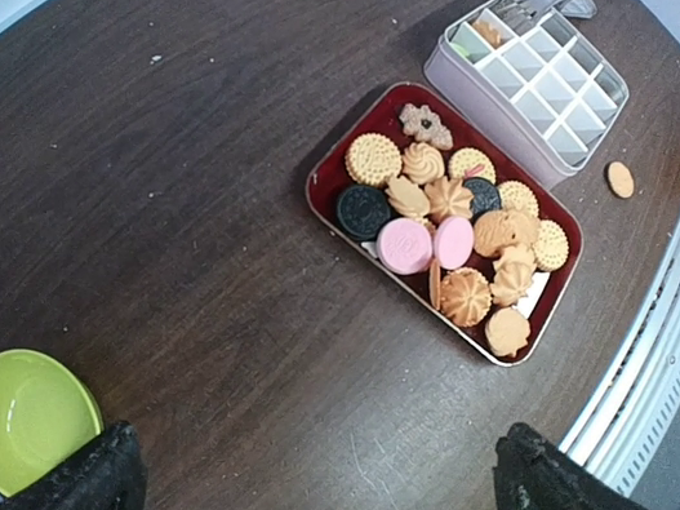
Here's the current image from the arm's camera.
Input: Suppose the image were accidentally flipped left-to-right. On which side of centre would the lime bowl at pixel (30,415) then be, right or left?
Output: right
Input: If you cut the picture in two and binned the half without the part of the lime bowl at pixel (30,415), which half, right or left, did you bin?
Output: right
